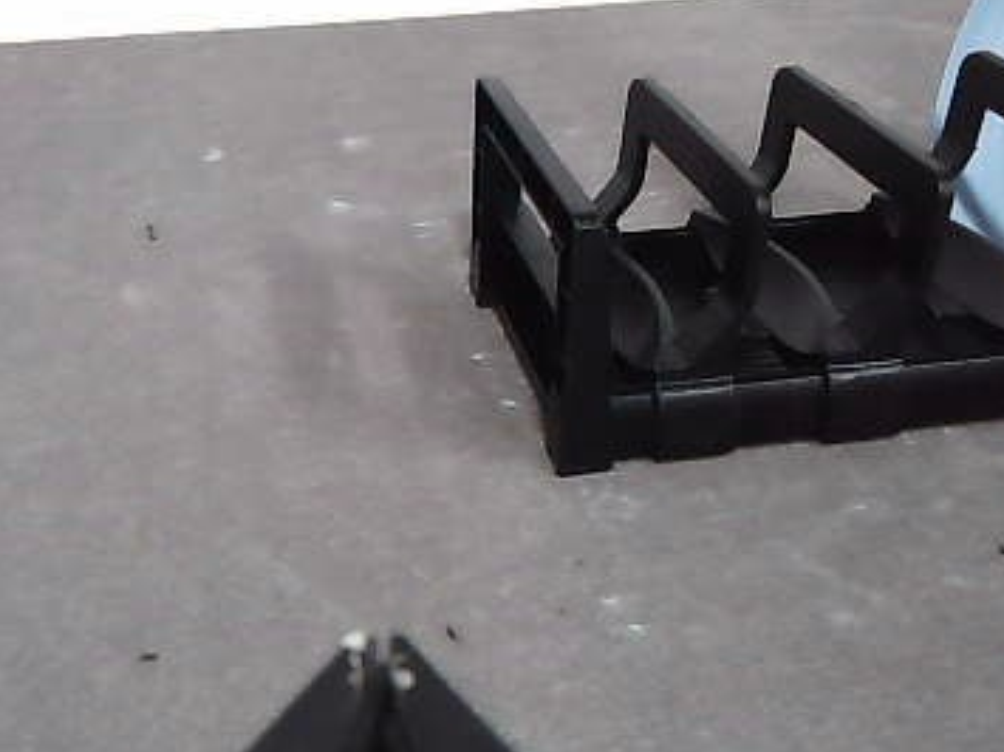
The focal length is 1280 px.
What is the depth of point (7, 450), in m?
0.384
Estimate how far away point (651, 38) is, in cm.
73.2
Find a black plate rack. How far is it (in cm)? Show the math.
Pixel: (736, 326)
Edge pixels: (856, 106), (873, 436)
Size in the image = √((873 − 856)² + (436 − 106)²) = 330 px
True size ≈ 10.1 cm
Distance = focal length × true size / size in the image = 1280 × 10.1 / 330 = 39.2 cm
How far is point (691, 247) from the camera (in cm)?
44.2
